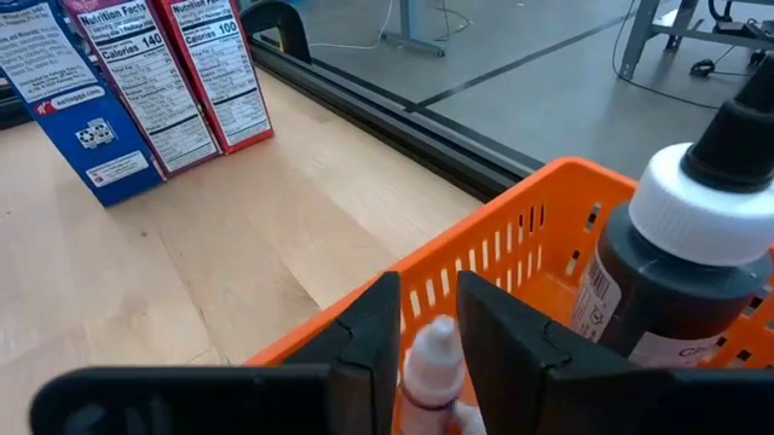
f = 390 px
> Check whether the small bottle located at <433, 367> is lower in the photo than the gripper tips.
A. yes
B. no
A. yes
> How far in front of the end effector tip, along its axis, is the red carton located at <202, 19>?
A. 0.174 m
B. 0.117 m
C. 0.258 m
A. 0.174 m
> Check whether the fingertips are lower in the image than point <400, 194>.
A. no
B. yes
B. yes
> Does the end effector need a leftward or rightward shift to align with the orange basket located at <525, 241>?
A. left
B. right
B. right
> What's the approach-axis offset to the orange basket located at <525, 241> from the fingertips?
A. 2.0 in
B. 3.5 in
A. 2.0 in
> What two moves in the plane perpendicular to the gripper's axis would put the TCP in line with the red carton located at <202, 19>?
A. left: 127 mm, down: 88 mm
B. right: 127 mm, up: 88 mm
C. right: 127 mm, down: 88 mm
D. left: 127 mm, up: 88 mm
D. left: 127 mm, up: 88 mm
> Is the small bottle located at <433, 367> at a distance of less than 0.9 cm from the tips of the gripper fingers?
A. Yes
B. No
B. No
